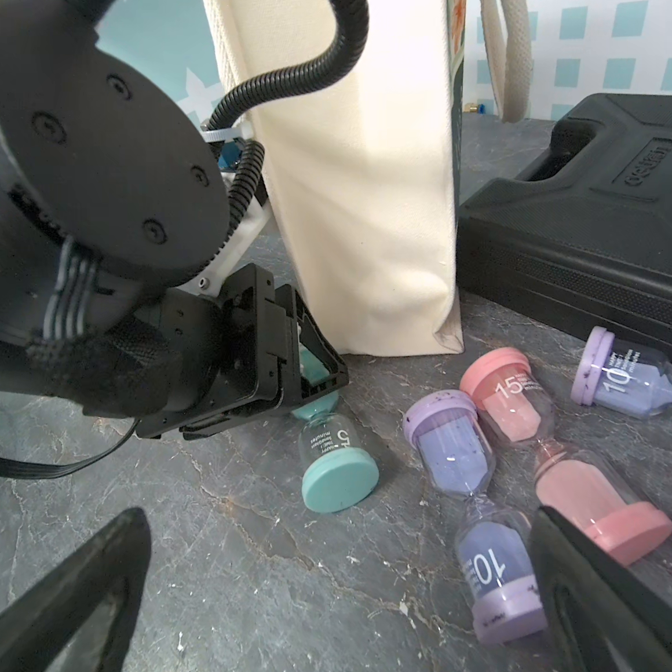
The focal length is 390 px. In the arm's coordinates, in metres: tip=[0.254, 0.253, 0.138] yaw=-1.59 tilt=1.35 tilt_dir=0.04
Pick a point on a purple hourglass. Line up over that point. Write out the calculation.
Purple hourglass: pixel (486, 522)
Spot straight below the gripper: (414, 668)
Offset right in the picture ≈ 0.043 m
Offset up in the picture ≈ 0.040 m
Picture right, in the arm's axes = (cos(yaw), sin(yaw)) = (cos(-1.59), sin(-1.59)) = (-0.019, -1.000)
Picture up, in the arm's axes = (-sin(yaw), cos(yaw)) = (1.000, -0.019)
Move = offset right * picture right + offset up * picture up = 0.043 * (-0.019, -1.000) + 0.040 * (1.000, -0.019) = (0.039, -0.044) m
Goal = tip + move = (0.254, 0.253) + (0.039, -0.044) = (0.293, 0.209) m
Length of the move = sqrt(0.039^2 + (-0.044)^2) = 0.059 m
Already lined up (within 0.02 m)? 0.059 >= 0.02, so no
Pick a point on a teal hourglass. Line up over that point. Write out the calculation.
Teal hourglass: pixel (336, 456)
Spot straight below the gripper: (414, 668)
Offset right in the picture ≈ -0.025 m
Offset up in the picture ≈ 0.075 m
Picture right, in the arm's axes = (cos(yaw), sin(yaw)) = (cos(-1.59), sin(-1.59)) = (-0.019, -1.000)
Picture up, in the arm's axes = (-sin(yaw), cos(yaw)) = (1.000, -0.019)
Move = offset right * picture right + offset up * picture up = -0.025 * (-0.019, -1.000) + 0.075 * (1.000, -0.019) = (0.075, 0.024) m
Goal = tip + move = (0.254, 0.253) + (0.075, 0.024) = (0.329, 0.277) m
Length of the move = sqrt(0.075^2 + 0.024^2) = 0.079 m
Already lined up (within 0.02 m)? 0.079 >= 0.02, so no
